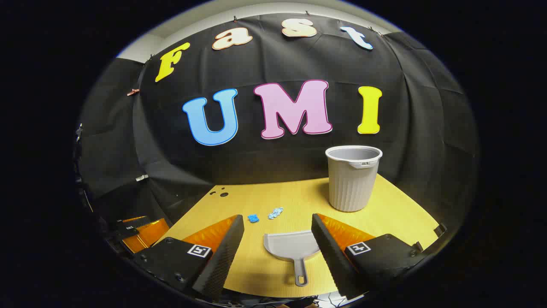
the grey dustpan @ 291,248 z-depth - 13.5 in.
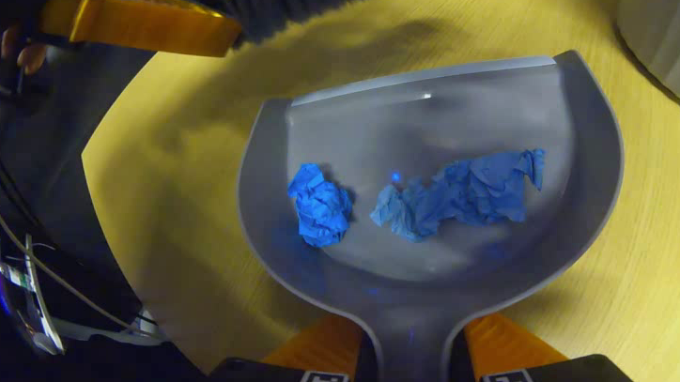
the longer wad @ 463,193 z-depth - 5.6 in.
